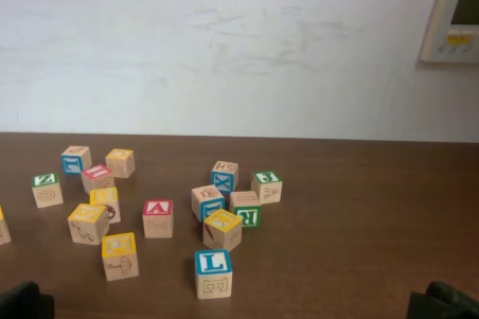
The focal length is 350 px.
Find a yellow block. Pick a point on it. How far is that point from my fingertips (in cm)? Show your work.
Where the fingertips would meet: at (210, 303), depth ≈ 9.5 cm
Yellow block: at (119, 245), depth ≈ 32.2 cm
Forward = object depth - fingertip depth = 32.2 - 9.5 = 22.7 cm
Right of the fingertips ≈ -8.6 cm
Down from the fingertips ≈ 2.9 cm
Distance = √(forward² + right² + down²) = √(22.7² + (-8.6)² + 2.9²) = 24.4 cm
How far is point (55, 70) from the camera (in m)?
0.586
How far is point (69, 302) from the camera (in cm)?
30.2
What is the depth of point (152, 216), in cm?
36.7
